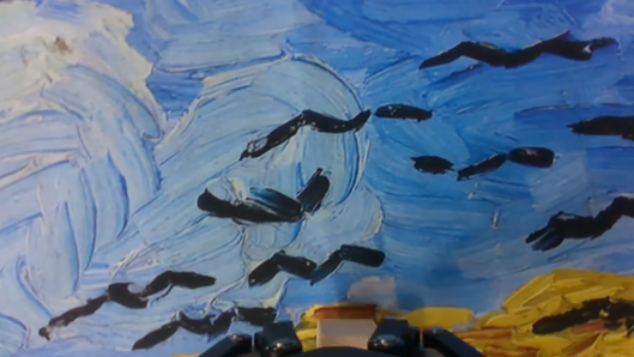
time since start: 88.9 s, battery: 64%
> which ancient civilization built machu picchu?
the inca
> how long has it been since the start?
it's been 88.9 s since the start.
> How much distance lies between the point near <198, 112> and the point at <78, 244>, point to point? Answer in a sentence.
It's about 0.097 meters.
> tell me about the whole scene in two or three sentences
the camera is looking at a painted picture or a print of one, with thick swirly strokes of blue and white. dark bird-like marks are scattered across it, and there's a yellow area at the lower right. black parts of the gripper poke in at the bottom edge, with a pale squarish shape between them.
> I need to know if the point near <198, 112> is closer than 0.18 meters to the camera.
no
> What depth does the camera see the point at <156, 234> at? Tell me briefly.
About 0.297 meters.
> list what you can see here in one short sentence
there's a painted picture with dark bird-like marks on blue, white and yellow, plus black gripper parts and a pale squarish shape at the bottom.
> I'd like the distance from the camera to the point at <369, 150>. Tell me briefly.
Roughly 0.284 meters.
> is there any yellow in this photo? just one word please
yes
